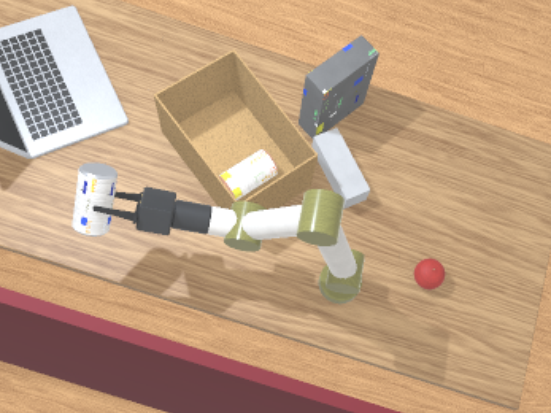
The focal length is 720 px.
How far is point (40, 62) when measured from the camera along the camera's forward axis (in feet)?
5.690

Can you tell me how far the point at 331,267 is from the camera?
140.8cm

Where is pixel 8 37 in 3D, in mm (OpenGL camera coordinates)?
(-603, 384, -1755)

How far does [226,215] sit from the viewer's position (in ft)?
4.547

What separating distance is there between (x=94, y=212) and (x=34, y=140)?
0.405 m

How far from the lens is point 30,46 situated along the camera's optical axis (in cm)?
174.9

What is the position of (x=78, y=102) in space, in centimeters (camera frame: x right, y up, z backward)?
(-43.8, 23.2, -170.4)

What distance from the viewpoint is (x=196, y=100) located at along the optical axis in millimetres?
1669

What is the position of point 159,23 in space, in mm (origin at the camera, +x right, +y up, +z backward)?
(-273, 438, -1804)

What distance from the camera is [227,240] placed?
1390 mm

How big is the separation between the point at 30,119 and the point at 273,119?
0.538 m

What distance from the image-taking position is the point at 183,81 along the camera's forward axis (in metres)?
1.565

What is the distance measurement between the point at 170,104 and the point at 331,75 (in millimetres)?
355

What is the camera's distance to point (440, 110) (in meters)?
1.758

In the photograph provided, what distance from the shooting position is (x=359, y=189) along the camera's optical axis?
5.272ft
